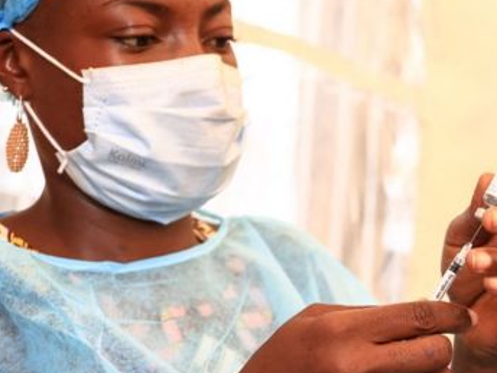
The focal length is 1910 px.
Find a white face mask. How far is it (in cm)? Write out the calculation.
Pixel: (155, 133)
Endpoints: (51, 142), (244, 125)
Size in pixels = sqrt((244 - 51)^2 + (142 - 125)^2) = 194 px
Actual size ≈ 14.4 cm
Depth = focal length * actual size / size in pixels = 1910 * 14.4 / 194 = 141.8 cm
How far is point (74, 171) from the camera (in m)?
1.423
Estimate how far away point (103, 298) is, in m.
1.394
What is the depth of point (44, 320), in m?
1.346
